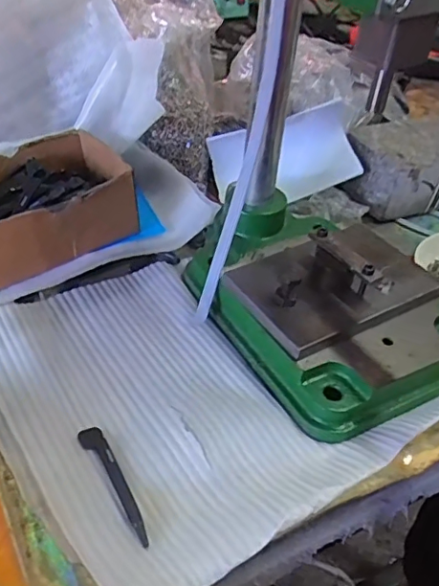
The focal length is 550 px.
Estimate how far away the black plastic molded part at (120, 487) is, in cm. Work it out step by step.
Endpoints: (85, 428), (148, 546)
True size ~ 8.9 cm
Apparent size = sqrt((148 - 85)**2 + (546 - 428)**2) = 134 px
Distance from the camera = focal length * true size / apparent size = 550 * 8.9 / 134 = 36.5 cm
